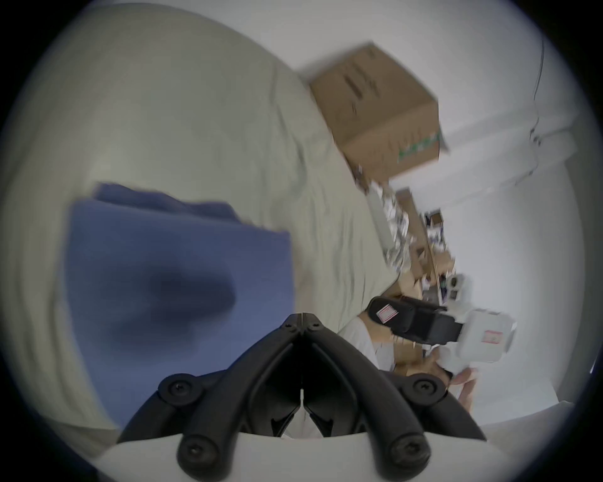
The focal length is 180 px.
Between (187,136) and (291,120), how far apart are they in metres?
0.328

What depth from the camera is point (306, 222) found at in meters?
0.318

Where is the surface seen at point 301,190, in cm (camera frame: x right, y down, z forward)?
(0.0, -9.9, 33.7)

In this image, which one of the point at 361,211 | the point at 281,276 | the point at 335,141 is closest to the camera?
the point at 281,276

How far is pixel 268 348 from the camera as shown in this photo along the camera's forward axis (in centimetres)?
6.9

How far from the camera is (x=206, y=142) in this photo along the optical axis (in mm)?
189

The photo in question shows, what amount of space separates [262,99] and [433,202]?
2802mm

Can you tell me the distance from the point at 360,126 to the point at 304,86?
41.4 centimetres

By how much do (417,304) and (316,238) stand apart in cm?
20.6

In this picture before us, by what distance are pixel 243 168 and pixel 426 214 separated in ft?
8.793

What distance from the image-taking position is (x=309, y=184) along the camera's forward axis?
0.369 metres

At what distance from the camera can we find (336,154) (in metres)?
0.625

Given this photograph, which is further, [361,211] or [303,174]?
[361,211]

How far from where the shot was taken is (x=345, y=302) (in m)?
0.351

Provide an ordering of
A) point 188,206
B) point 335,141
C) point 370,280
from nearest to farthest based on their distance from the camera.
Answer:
1. point 188,206
2. point 370,280
3. point 335,141

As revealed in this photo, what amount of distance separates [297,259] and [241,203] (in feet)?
0.385

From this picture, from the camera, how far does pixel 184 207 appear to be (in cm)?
15.3

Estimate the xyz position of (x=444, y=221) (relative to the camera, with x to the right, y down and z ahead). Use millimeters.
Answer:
(2220, -321, 2203)

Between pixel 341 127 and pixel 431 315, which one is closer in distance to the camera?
pixel 431 315

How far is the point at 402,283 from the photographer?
3.623 ft

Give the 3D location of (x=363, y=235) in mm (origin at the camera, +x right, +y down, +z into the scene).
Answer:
(203, -21, 566)

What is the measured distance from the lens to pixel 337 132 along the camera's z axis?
27.38 inches
